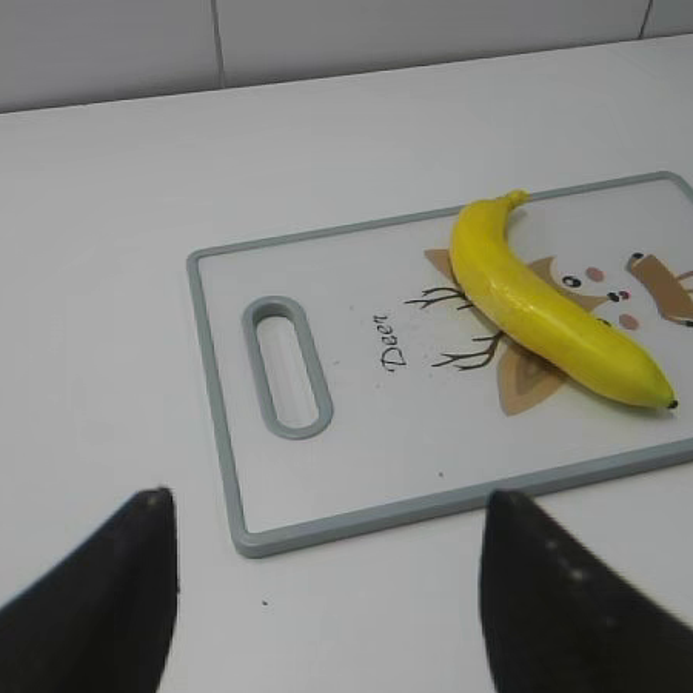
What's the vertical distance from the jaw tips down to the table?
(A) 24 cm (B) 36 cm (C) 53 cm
A
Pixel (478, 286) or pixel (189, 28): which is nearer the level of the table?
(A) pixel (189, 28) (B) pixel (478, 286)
B
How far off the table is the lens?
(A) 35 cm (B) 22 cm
A
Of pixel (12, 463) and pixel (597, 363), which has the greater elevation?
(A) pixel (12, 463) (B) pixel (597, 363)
B
